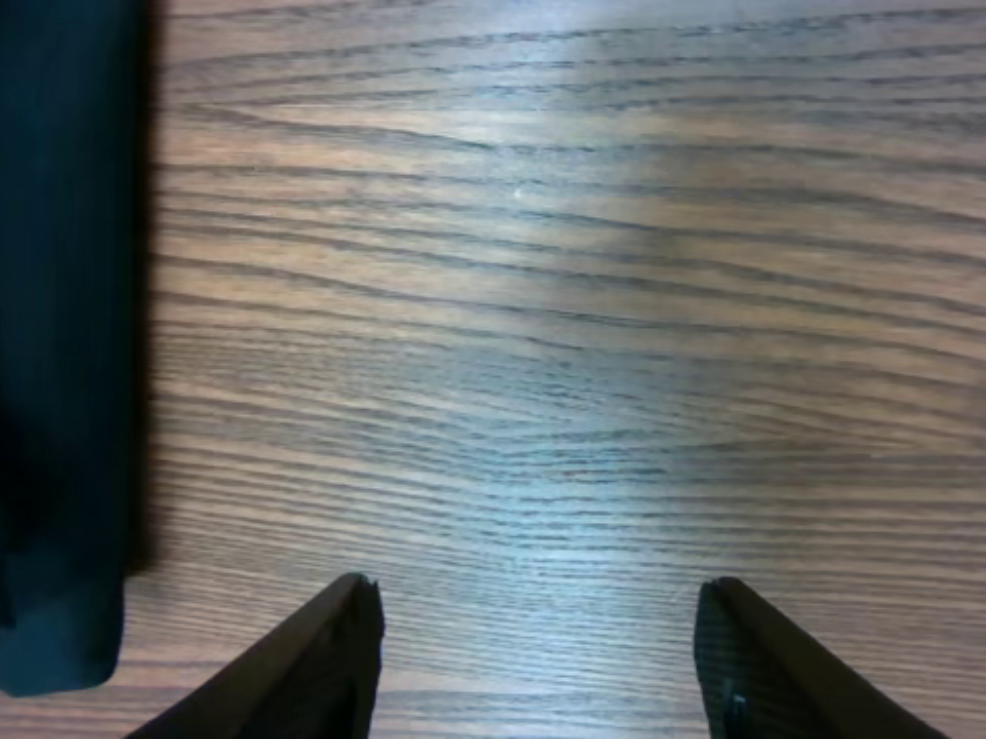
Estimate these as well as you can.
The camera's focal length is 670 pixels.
1. Along the direction of approach, how far does the black cloth located at (11, 70) lie ahead of the tips? Report lengths in metres.
0.076 m.
2. How much do I need to move up or down, in my own frame, to center the gripper on the black cloth located at (11, 70)? Report lengths in metres.
Up: 0.070 m.
3. The gripper must shift which way to line up with the black cloth located at (11, 70), left or right?
Left.
